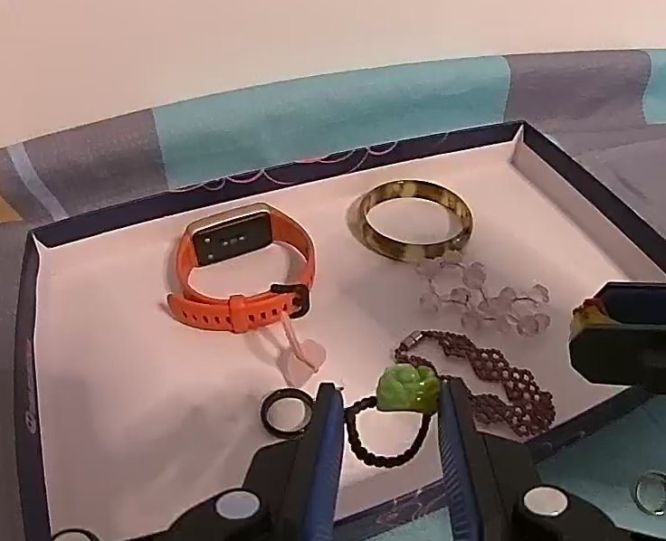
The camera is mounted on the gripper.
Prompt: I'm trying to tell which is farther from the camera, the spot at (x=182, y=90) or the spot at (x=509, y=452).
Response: the spot at (x=182, y=90)

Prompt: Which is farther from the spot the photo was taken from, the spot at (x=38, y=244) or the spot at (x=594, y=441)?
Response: the spot at (x=38, y=244)

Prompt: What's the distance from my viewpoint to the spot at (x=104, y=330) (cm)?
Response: about 24.3 centimetres

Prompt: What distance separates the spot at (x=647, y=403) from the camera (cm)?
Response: about 20.9 centimetres

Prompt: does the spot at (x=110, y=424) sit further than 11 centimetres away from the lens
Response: yes

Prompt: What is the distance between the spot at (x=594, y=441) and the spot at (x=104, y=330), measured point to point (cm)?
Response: about 21.9 centimetres

